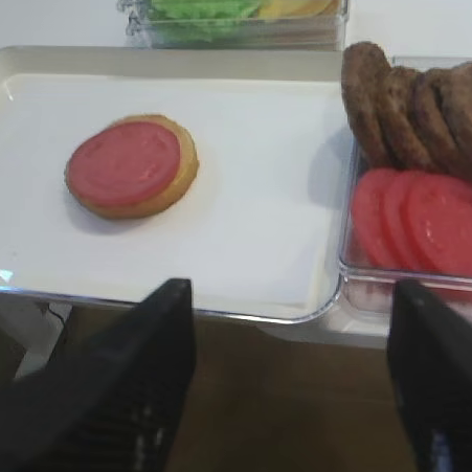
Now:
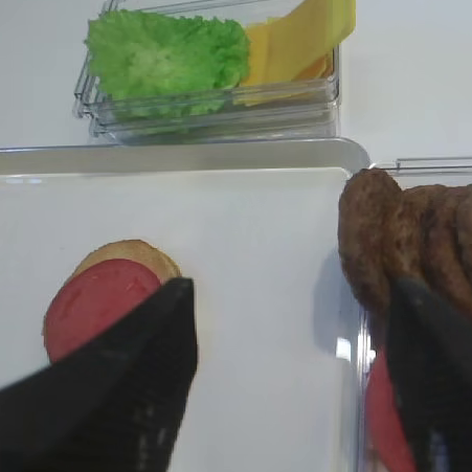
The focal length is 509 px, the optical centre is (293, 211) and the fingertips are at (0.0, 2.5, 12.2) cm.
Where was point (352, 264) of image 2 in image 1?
[351, 92]
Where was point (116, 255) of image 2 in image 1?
[138, 120]
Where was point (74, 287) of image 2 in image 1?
[98, 139]
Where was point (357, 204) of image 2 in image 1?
[359, 51]
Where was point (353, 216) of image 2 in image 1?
[355, 57]
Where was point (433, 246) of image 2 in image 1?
[419, 96]
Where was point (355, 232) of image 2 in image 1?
[356, 69]
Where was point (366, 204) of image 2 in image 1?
[366, 55]
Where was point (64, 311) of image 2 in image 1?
[87, 154]
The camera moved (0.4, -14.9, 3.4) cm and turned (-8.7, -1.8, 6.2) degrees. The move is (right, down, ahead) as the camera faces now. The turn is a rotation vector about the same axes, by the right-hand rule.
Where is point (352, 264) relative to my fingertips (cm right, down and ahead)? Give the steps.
Same point in image 1: (351, 92)
Lens distortion: small
Without the rotation = (351, 92) rotated by (8.7, 1.8, -6.2) degrees = (352, -1)
Shift in y = -1 - 264 = -265 px
Pixels from centre = -1 - 211 = -212 px
Depth = (focal length × move down - pixels from centre × move ahead) / shift = (509 × (-14.9) - (-212) × 3.4) / (-265) = (-7584.1 - (-720.8)) / (-265) = -6863.3 / (-265) = 25.9 cm
Right of the camera = (x - centre x) × depth / focal length = (352 - 293) × 25.9 / 509 = 3.0 cm
Down from the camera = (y - centre y) × depth / focal length = (264 - 211) × 25.9 / 509 = 2.7 cm
Offset = (right, down, depth) - fingertips = (3.0, 2.7, 25.9) - (0.0, 2.5, 12.2) = (3.0, 0.2, 13.7) cm
Between the fingers? no
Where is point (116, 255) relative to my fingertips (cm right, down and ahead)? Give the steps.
Same point in image 1: (138, 120)
Lens distortion: small
Without the rotation = (138, 120) rotated by (8.7, 1.8, -6.2) degrees = (137, 56)
Shift in y = 56 - 255 = -199 px
Pixels from centre = 56 - 211 = -155 px
Depth = (focal length × move down - pixels from centre × move ahead) / shift = (509 × (-14.9) - (-155) × 3.4) / (-199) = (-7584.1 - (-527)) / (-199) = -7057.1 / (-199) = 35.5 cm
Right of the camera = (x - centre x) × depth / focal length = (116 - 293) × 35.5 / 509 = -12.3 cm
Down from the camera = (y - centre y) × depth / focal length = (255 - 211) × 35.5 / 509 = 3.1 cm
Offset = (right, down, depth) - fingertips = (-12.3, 3.1, 35.5) - (0.0, 2.5, 12.2) = (-12.3, 0.6, 23.3) cm
Between the fingers? no
